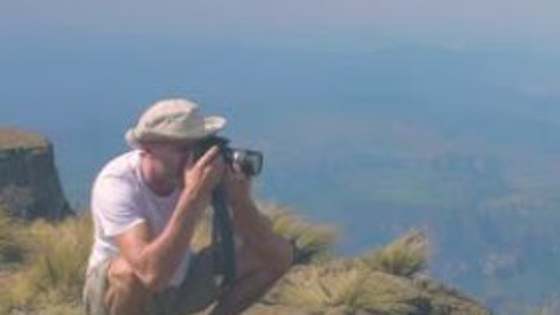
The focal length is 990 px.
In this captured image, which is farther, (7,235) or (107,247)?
(7,235)

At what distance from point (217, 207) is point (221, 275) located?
1.83 feet

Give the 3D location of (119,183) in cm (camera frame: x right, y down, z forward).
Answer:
(-100, 17, 636)

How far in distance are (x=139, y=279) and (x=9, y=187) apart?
9.18 meters

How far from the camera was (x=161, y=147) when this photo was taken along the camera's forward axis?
629 cm

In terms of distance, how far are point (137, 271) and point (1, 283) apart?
3372mm

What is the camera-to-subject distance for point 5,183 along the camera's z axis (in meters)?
14.9

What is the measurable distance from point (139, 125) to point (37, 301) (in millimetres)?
2739

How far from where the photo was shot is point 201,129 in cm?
616

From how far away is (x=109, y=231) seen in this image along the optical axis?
6.37 m

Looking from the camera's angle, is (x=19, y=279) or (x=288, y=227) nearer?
(x=19, y=279)

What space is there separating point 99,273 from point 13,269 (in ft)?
11.3

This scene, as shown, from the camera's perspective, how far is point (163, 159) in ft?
20.8

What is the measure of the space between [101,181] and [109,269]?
57 centimetres

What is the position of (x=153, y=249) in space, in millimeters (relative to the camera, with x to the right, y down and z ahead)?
(-753, 556, 6015)

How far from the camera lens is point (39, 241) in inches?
410

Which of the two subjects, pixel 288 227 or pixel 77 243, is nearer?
pixel 77 243

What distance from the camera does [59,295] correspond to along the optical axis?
843 cm

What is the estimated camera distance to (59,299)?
8366 mm

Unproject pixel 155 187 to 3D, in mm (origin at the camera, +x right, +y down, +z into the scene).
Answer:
(-794, 197, 6468)

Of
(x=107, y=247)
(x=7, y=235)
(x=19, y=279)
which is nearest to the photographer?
(x=107, y=247)

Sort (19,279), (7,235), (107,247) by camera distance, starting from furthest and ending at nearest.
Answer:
(7,235), (19,279), (107,247)

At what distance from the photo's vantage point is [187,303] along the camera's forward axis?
6.83 metres
